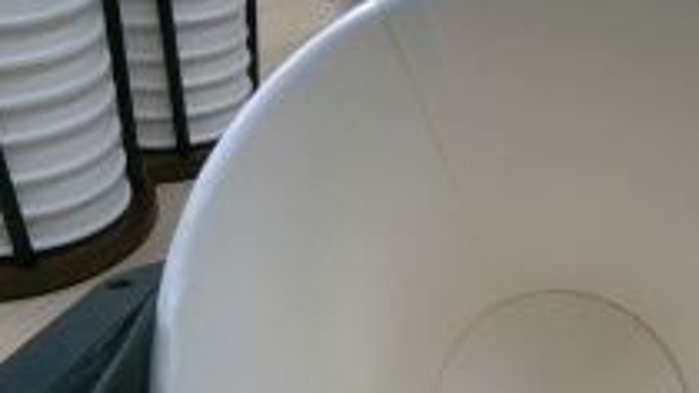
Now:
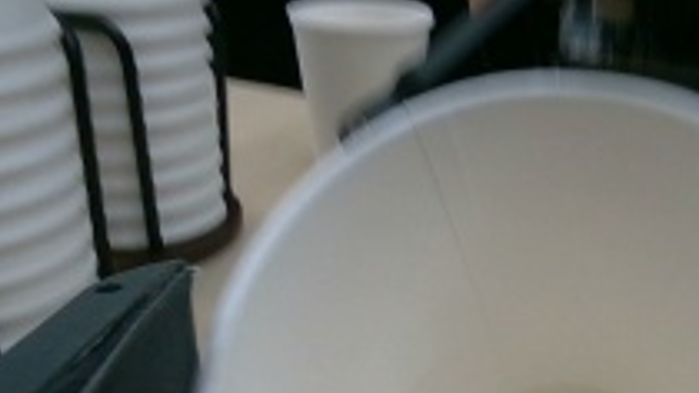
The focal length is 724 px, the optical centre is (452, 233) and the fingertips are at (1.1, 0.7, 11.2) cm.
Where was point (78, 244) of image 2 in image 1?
[107, 143]
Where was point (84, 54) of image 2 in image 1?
out of view
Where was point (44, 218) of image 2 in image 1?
[74, 112]
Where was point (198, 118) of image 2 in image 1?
[226, 16]
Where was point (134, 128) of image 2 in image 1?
[163, 25]
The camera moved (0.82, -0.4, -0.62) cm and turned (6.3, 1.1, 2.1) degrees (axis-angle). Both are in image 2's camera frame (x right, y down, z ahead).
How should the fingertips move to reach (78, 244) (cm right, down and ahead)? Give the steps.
In image 1: (107, 143)
Lens distortion: small
Without the rotation = (107, 143) rotated by (-6.3, -1.1, -2.1) degrees = (91, 236)
Shift in x = 91 - 78 = 13 px
Pixels from centre = 91 - 452 = -361 px
Depth = (focal length * move right - pixels from centre * move ahead) / shift = (724 * 0.82 - (-361) * (-0.62)) / 13 = (593.68 - 223.82) / 13 = 369.86 / 13 = 28.5 cm
Right of the camera = (x - centre x) * depth / focal length = (78 - 452) * 28.5 / 724 = -14.7 cm
Down from the camera = (y - centre y) * depth / focal length = (244 - 233) * 28.5 / 724 = 0.4 cm
From the fingertips = (right, down, depth) - fingertips = (-14.7, 0.4, 28.5) - (1.1, 0.7, 11.2) = (-15.8, -0.3, 17.3) cm
Between the fingers? no
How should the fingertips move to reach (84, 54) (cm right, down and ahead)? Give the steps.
In image 1: out of view, so can't triangulate
Depth by eye: about 28.4 cm
Right of the camera: about -14.6 cm
Down from the camera: about -7.1 cm
From the fingertips = (right, down, depth) - fingertips = (-14.6, -7.1, 28.4) - (1.1, 0.7, 11.2) = (-15.7, -7.8, 17.2) cm
Between the fingers? no
